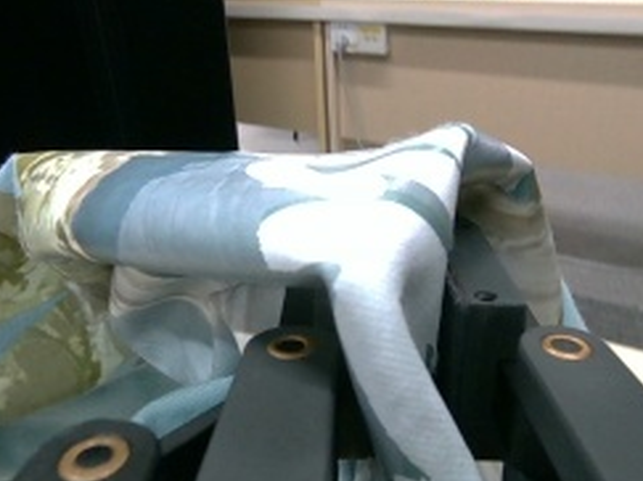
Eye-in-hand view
> how far is the point at (93, 315) from the point at (332, 344) in real life
~8.1 centimetres
> Report the depth difference of the point at (51, 64) with respect to the point at (93, 315).
~104.3 centimetres
> If you measured from the camera, would the point at (189, 228) or the point at (572, 231) be closer?
the point at (189, 228)
> The point at (453, 413) and the point at (620, 138): which is further from the camera?
the point at (620, 138)
> Let me know the depth of the point at (332, 344).
~7.3 centimetres
